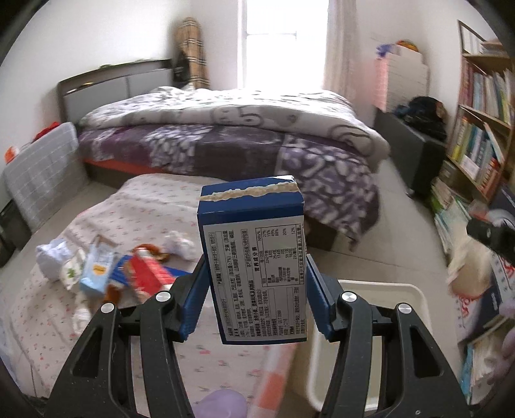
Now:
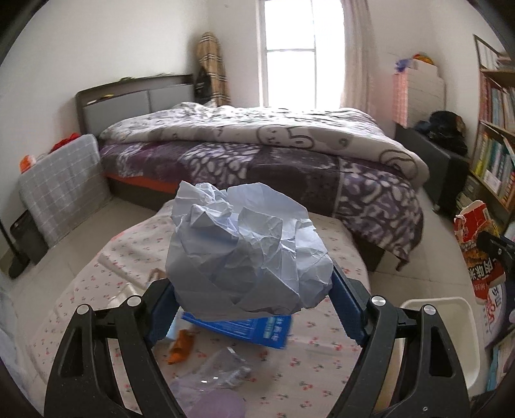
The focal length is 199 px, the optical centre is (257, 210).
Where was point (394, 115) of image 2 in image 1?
[374, 100]
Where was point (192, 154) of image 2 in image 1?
[153, 136]
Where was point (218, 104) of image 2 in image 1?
[196, 88]
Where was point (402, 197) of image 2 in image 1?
[348, 172]
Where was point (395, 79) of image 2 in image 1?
[376, 64]
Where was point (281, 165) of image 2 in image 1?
[225, 142]
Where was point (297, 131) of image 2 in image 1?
[247, 109]
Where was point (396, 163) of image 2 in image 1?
[349, 139]
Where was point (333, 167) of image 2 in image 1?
[276, 143]
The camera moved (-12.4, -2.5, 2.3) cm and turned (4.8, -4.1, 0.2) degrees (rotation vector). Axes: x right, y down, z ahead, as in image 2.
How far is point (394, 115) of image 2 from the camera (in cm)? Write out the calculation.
Same point in image 1: (374, 100)
Lens distortion: too large to triangulate
Depth ≈ 172.2 cm
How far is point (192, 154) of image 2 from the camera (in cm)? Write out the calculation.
Same point in image 1: (153, 136)
Lens distortion: too large to triangulate
Depth ≈ 70.6 cm
